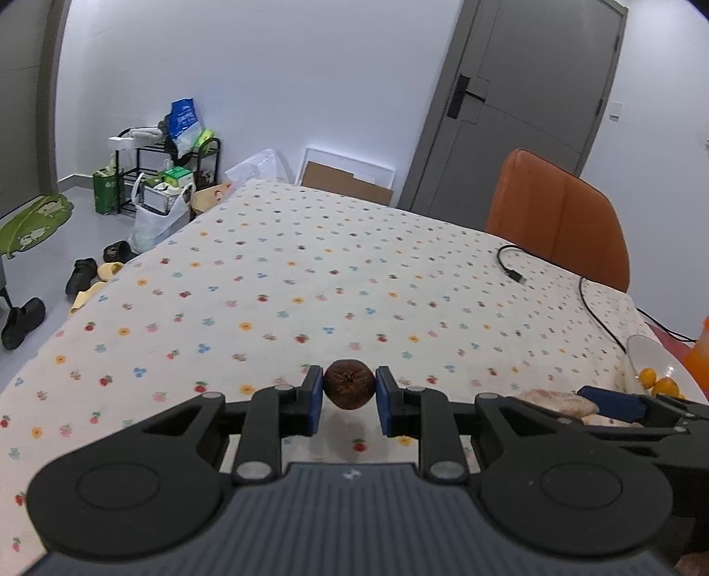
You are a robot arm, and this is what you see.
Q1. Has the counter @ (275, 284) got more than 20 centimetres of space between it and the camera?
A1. Yes.

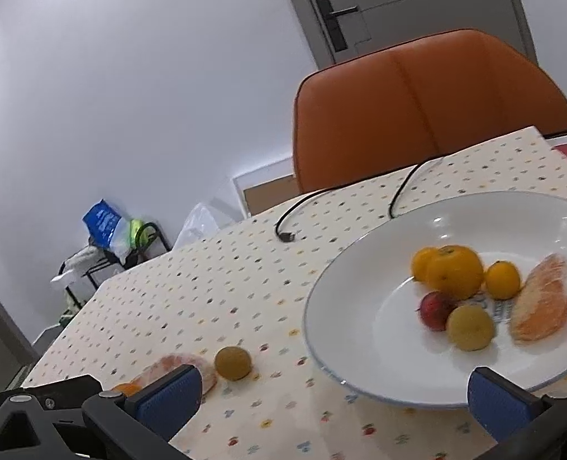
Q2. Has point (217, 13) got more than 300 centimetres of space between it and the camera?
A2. No.

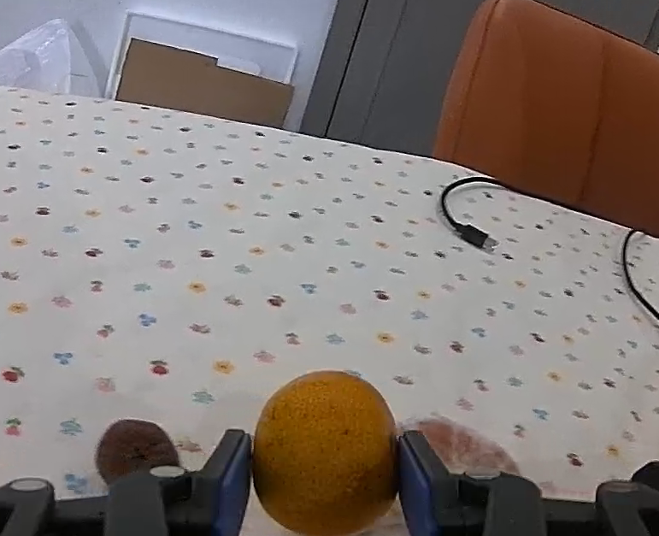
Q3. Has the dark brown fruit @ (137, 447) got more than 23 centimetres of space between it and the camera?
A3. No.

